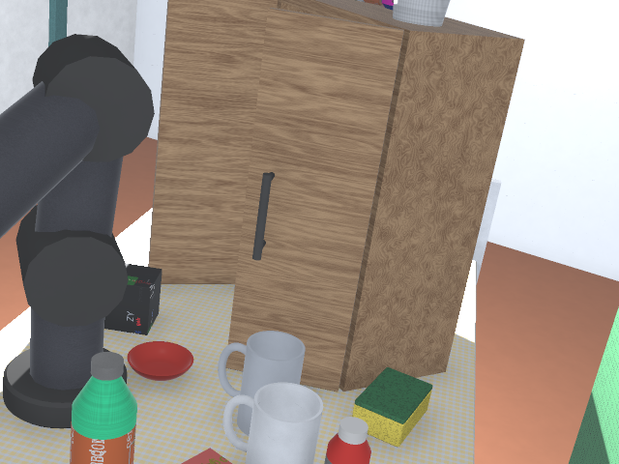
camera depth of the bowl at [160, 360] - 106.5 cm
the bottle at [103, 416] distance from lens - 74.1 cm
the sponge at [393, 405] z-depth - 97.8 cm
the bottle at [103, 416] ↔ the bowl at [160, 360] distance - 32.5 cm
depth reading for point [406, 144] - 95.1 cm
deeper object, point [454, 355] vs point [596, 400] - point [596, 400]
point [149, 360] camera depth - 106.0 cm
